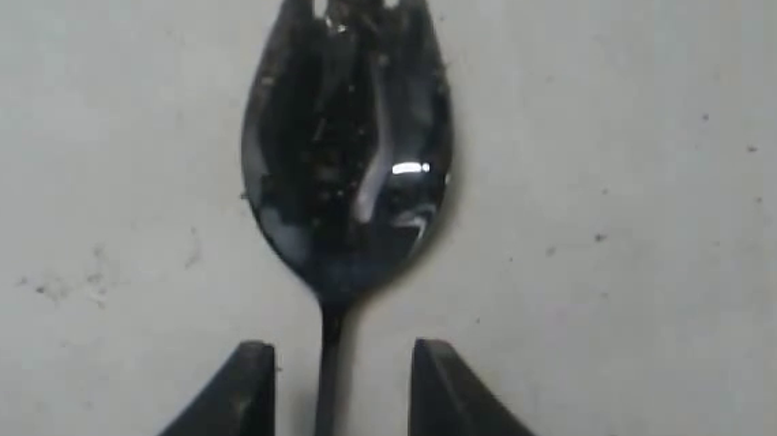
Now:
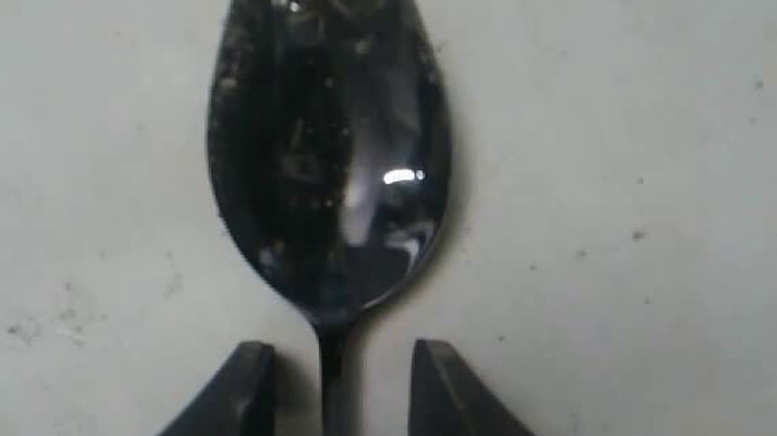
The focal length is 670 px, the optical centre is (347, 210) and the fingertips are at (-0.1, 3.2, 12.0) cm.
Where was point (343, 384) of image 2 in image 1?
[340, 353]
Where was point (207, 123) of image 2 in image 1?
[244, 115]
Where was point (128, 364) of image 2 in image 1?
[146, 327]
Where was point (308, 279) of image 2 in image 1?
[318, 258]
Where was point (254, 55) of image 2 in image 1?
[291, 60]
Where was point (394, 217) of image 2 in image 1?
[401, 200]
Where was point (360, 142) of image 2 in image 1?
[373, 140]
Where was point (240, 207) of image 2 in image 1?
[264, 192]
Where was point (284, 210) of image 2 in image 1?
[302, 197]
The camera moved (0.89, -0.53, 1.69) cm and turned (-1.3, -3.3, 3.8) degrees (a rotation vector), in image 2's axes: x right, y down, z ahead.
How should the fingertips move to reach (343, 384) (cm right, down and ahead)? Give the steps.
In image 1: (340, 353)
Lens distortion: small
Corrected for the turn = (340, 353) rotated by (1.3, 3.3, -3.8) degrees = (387, 336)
Shift in y = 336 - 384 = -48 px
Pixels from centre = 336 - 210 = 126 px
Depth = (focal length × move down - pixels from centre × move ahead) / shift = (670 × (-0.53) - 126 × 1.69) / (-48) = (-355.1 - 212.94) / (-48) = -568.04 / (-48) = 11.8 cm
Right of the camera = (x - centre x) × depth / focal length = (343 - 347) × 11.8 / 670 = -0.1 cm
Down from the camera = (y - centre y) × depth / focal length = (384 - 210) × 11.8 / 670 = 3.1 cm
Offset = (right, down, depth) - fingertips = (-0.1, 3.1, 11.8) - (-0.1, 3.2, 12.0) = (0.0, -0.1, -0.2) cm
Between the fingers? yes
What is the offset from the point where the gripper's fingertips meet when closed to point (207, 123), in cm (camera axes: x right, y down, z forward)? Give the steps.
In image 1: (244, 115)
Lens distortion: small
Corrected for the turn = (244, 115) rotated by (1.3, 3.3, -3.8) degrees = (276, 106)
Shift in x = 276 - 207 = 69 px
Pixels from centre = 276 - 347 = -71 px
Depth = (focal length × move right - pixels from centre × move ahead) / shift = (670 × 0.89 - (-71) × 1.69) / 69 = (596.3 - (-119.99)) / 69 = 716.29 / 69 = 10.4 cm
Right of the camera = (x - centre x) × depth / focal length = (207 - 347) × 10.4 / 670 = -2.2 cm
Down from the camera = (y - centre y) × depth / focal length = (123 - 210) × 10.4 / 670 = -1.4 cm
Offset = (right, down, depth) - fingertips = (-2.2, -1.4, 10.4) - (-0.1, 3.2, 12.0) = (-2.1, -4.6, -1.6) cm
Between the fingers? no
